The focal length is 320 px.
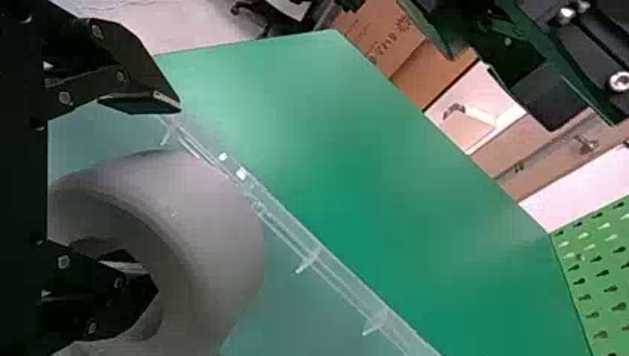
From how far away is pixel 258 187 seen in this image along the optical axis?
16.5 centimetres

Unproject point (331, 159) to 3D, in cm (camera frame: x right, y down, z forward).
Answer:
(2.6, -3.6, 54.2)

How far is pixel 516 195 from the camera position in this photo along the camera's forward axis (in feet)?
4.71

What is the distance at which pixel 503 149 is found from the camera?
1.86 metres

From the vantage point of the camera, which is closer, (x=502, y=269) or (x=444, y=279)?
(x=444, y=279)

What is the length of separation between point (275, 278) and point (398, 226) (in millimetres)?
382

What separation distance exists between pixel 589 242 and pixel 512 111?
5.282ft

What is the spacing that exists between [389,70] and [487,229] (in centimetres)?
171.3

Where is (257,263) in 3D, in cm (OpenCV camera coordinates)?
(-2.7, 3.9, 15.0)

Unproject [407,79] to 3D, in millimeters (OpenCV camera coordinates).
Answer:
(677, -754, 2370)

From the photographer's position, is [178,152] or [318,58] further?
[318,58]

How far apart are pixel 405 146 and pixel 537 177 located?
101.5 cm

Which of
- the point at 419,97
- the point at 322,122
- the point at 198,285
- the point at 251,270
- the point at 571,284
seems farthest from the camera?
the point at 419,97

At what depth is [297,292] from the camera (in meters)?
0.18

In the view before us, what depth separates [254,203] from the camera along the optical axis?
16.1cm

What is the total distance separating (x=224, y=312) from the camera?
12.1 centimetres

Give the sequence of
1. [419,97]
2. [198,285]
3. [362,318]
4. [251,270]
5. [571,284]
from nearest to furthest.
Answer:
[198,285] < [251,270] < [362,318] < [571,284] < [419,97]

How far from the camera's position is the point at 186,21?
191.7 cm

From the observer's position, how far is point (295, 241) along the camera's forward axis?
0.16 m

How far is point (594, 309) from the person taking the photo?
66.5 cm

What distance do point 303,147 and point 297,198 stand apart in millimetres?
115

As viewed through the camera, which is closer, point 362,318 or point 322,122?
point 362,318

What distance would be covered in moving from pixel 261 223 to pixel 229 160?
0.117 feet
